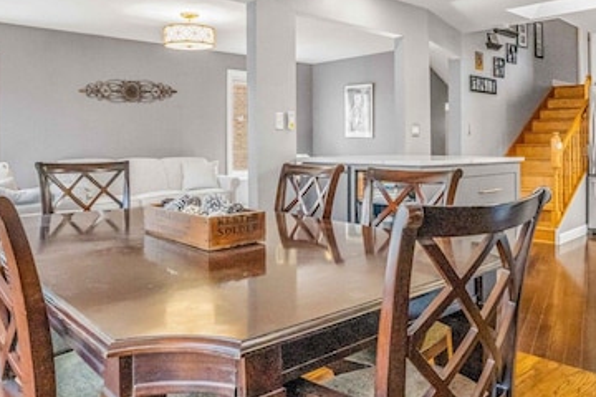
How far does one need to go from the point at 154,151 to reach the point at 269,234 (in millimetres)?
5659

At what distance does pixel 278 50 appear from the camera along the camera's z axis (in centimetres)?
381

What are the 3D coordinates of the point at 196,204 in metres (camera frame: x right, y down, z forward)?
(-0.34, 0.01, 1.94)

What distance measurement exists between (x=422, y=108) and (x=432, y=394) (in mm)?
4095

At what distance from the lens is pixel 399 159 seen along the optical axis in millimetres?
3499

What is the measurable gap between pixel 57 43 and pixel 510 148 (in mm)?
5588

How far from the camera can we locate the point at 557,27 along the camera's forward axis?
7760mm

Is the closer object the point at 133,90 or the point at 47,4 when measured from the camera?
the point at 47,4

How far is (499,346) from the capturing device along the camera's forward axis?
1.12m

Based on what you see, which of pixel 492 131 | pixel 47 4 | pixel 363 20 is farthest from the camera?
pixel 492 131

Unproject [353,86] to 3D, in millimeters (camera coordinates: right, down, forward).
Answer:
(850, -1700, 7993)

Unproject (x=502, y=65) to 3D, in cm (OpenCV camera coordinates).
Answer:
(253, -164, 624)

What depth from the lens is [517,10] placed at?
186 inches

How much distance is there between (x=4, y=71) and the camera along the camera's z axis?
6205 millimetres

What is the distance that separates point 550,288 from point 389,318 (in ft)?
11.1

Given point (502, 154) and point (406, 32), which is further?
point (502, 154)

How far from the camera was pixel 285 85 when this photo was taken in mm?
3872

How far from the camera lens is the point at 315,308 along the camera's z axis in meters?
1.11

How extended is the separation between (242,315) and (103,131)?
20.8 ft

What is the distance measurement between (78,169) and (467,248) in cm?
228

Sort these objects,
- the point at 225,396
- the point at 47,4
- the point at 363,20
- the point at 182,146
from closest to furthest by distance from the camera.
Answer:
the point at 225,396, the point at 363,20, the point at 47,4, the point at 182,146

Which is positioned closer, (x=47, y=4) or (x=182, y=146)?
(x=47, y=4)

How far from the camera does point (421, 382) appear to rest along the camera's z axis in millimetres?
1296
